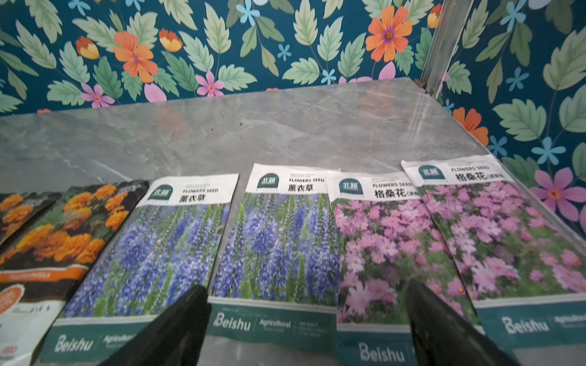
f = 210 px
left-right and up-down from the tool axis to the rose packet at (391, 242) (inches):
3.1 to the right, then 1.7 down
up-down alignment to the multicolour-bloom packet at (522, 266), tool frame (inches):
1.7 down
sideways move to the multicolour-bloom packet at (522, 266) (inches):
6.9 to the right
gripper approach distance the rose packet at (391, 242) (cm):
8.4
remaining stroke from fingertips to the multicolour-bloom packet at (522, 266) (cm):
5.8
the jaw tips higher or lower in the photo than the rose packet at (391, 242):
lower
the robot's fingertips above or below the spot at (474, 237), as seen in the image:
below
